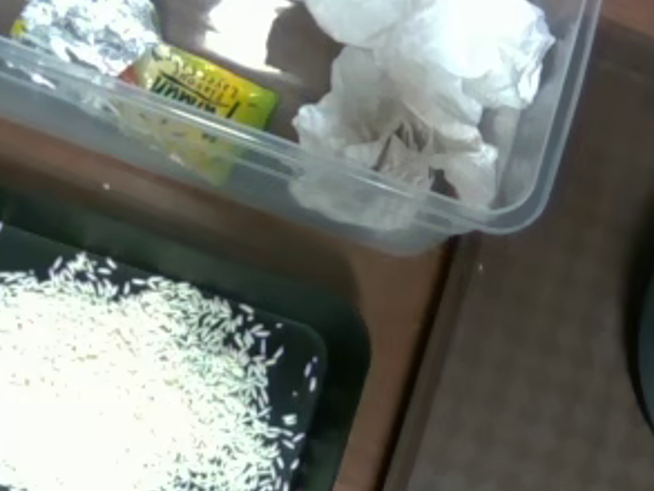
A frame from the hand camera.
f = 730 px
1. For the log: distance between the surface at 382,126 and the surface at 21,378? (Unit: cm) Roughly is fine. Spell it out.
twenty centimetres
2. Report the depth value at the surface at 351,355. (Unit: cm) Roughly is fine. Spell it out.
thirty-three centimetres
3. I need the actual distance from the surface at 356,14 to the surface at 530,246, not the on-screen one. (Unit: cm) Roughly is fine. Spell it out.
fourteen centimetres
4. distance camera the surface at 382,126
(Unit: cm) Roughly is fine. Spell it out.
thirty-three centimetres
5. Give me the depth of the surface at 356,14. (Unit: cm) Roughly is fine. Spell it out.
thirty-six centimetres
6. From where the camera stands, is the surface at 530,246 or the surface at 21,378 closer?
the surface at 21,378
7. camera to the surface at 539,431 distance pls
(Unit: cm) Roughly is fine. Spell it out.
thirty-five centimetres
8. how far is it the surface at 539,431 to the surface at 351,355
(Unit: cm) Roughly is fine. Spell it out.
ten centimetres
